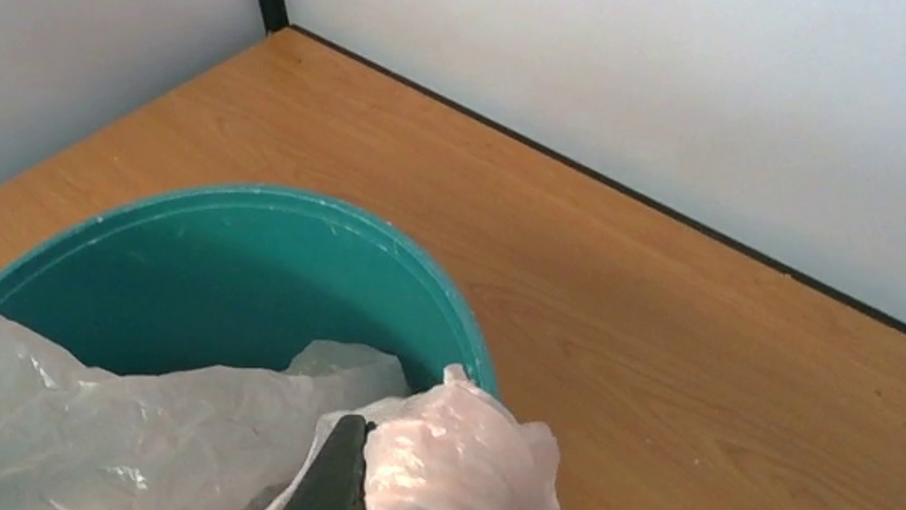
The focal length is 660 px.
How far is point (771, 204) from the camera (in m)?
0.597
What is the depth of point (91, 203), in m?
0.738
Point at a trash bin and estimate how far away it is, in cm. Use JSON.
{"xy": [236, 275], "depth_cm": 36.1}
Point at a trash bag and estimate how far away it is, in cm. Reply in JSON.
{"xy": [24, 484], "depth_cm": 19.4}
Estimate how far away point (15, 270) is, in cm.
30.4
